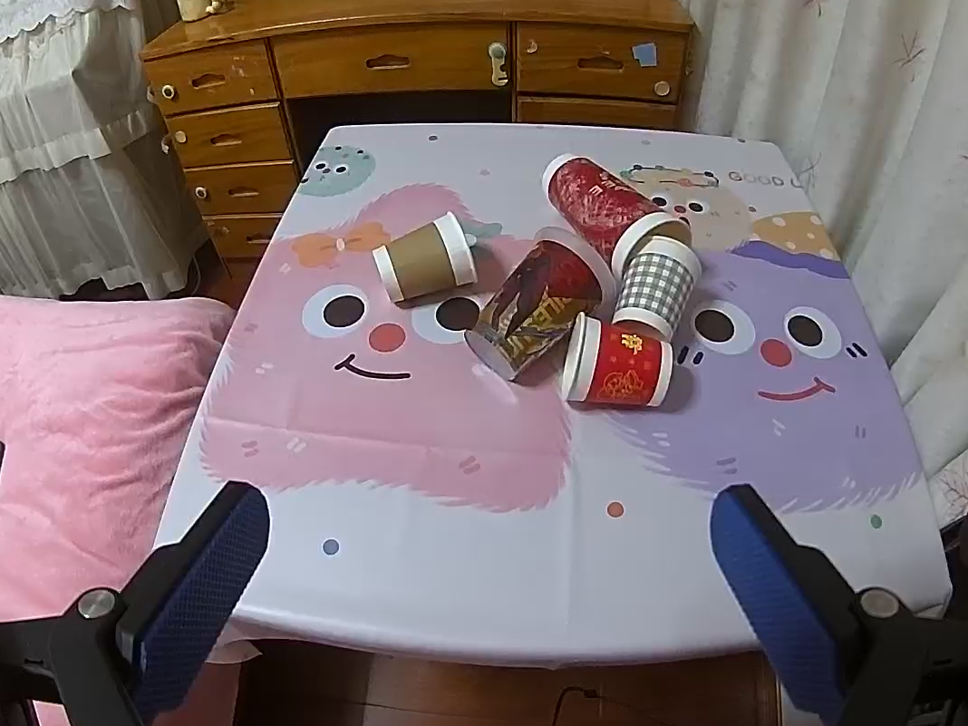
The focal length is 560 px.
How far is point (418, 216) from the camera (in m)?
0.72
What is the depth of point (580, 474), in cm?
47.7
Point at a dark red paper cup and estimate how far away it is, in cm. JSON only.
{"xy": [614, 366], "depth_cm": 47.6}
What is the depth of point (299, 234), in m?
0.70
